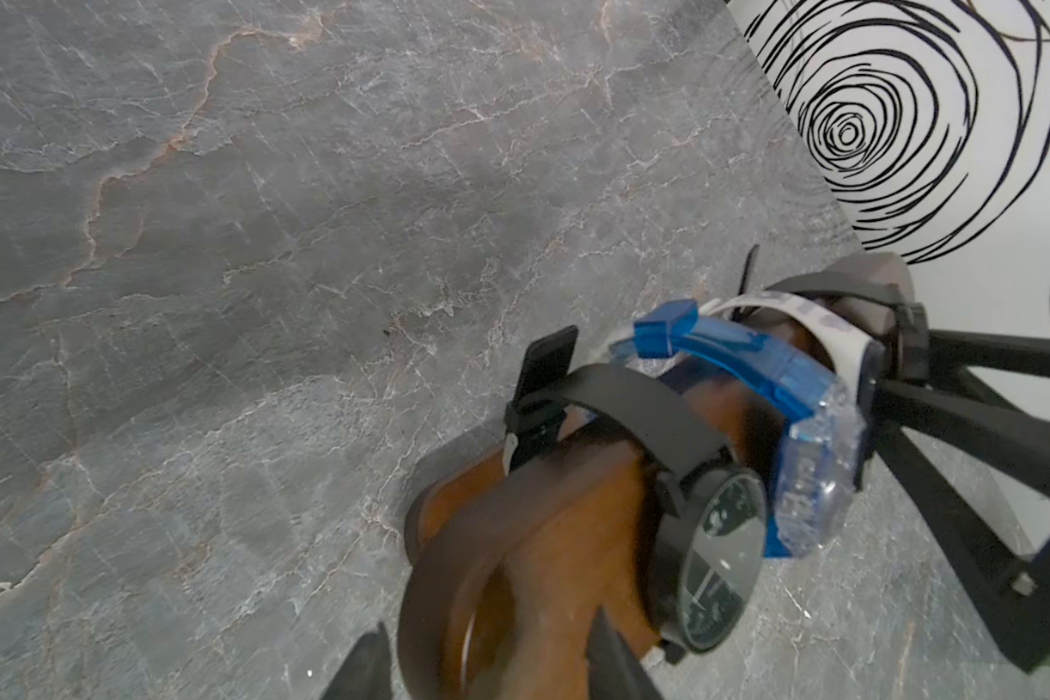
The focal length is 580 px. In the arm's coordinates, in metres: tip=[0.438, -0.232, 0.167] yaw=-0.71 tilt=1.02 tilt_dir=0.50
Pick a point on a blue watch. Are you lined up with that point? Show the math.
Blue watch: at (813, 466)
Spot straight below the gripper: (471, 653)
Error right in the picture ≈ 0.091 m
Error up in the picture ≈ 0.037 m
Picture right, in the arm's axes = (cos(yaw), sin(yaw)) = (cos(-0.71), sin(-0.71)) = (0.758, -0.652)
Picture up, in the arm's axes = (-sin(yaw), cos(yaw)) = (0.652, 0.758)
Move = error right × picture right + error up × picture up = 0.091 × (0.758, -0.652) + 0.037 × (0.652, 0.758) = (0.093, -0.031) m
Goal = tip + move = (0.438, -0.232) + (0.093, -0.031) = (0.531, -0.263) m
Length of the move = √(0.093² + (-0.031)²) = 0.098 m
Lined up (within 0.02 m)? 0.098 ≥ 0.02, so no
